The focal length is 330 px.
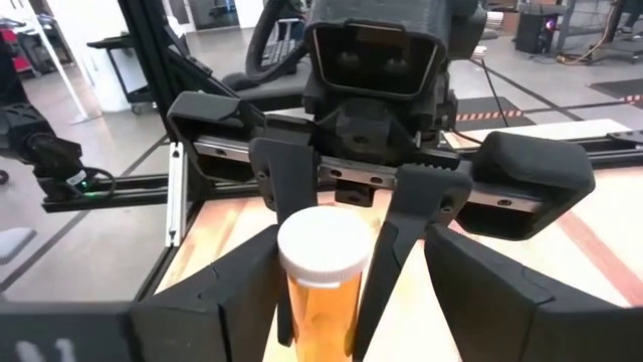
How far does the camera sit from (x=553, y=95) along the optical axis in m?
2.93

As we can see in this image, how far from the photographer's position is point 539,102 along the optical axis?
111.85 inches

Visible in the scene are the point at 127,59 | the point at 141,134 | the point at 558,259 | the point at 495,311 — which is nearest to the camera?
the point at 495,311

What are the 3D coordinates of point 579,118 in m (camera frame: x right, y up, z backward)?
(1.986, 0.507, -2.516)

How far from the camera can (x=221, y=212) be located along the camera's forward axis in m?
0.51

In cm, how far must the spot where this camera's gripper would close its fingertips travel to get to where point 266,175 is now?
5.6

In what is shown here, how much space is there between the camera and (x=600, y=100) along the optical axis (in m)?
2.73

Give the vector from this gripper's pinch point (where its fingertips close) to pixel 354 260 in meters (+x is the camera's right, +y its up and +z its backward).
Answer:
(-0.003, -0.002, 0.025)

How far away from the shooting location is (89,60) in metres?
3.45

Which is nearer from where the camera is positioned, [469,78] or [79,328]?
[79,328]

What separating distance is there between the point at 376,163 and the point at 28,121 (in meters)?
0.59

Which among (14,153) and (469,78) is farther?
(469,78)

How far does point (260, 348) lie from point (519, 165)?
0.11 metres

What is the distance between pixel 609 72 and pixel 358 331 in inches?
172.40

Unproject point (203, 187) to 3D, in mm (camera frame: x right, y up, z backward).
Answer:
(-200, -8, -530)

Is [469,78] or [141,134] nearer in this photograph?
[141,134]

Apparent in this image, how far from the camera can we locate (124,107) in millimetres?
3723

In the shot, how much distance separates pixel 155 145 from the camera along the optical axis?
286.3 centimetres

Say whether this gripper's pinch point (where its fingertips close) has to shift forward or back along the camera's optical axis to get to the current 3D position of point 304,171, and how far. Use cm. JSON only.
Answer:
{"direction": "forward", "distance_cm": 2.5}

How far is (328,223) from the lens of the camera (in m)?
0.10

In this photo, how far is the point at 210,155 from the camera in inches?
7.15

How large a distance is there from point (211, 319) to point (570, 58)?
4.73 metres

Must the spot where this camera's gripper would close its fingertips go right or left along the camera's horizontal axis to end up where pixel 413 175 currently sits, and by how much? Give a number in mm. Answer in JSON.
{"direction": "right", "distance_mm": 24}

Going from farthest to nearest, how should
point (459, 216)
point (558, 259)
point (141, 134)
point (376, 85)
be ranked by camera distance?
point (141, 134) > point (558, 259) > point (459, 216) > point (376, 85)

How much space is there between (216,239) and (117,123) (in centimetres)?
377.5

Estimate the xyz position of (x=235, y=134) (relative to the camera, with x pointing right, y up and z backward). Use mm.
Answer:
(-46, 25, -166)
